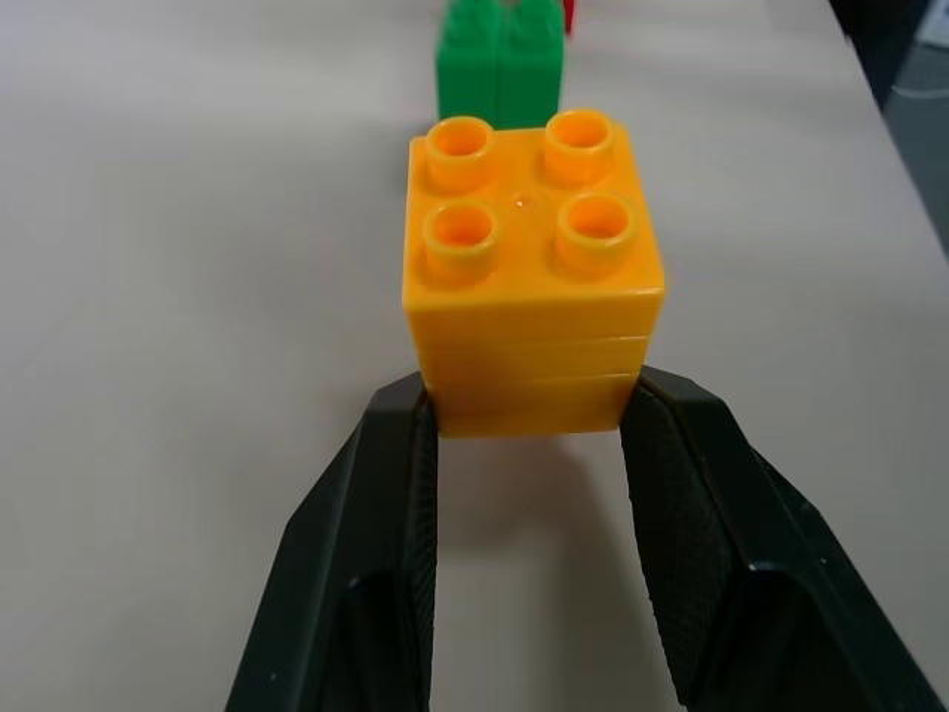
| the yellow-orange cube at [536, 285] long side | 50 mm |
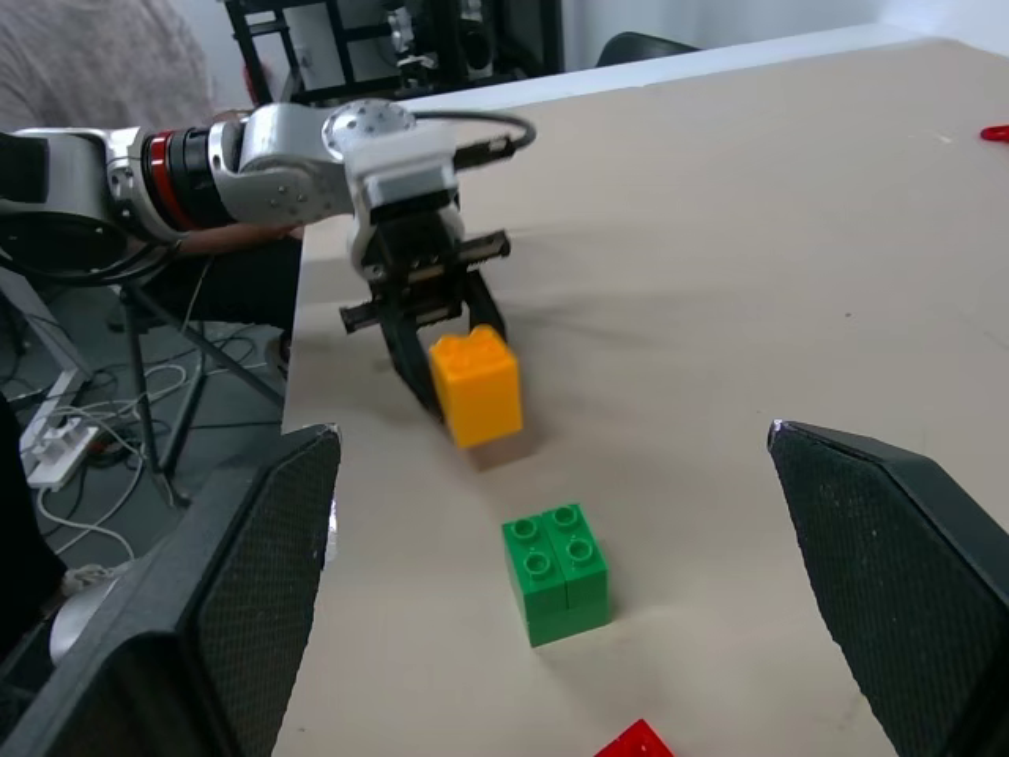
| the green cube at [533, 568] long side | 33 mm |
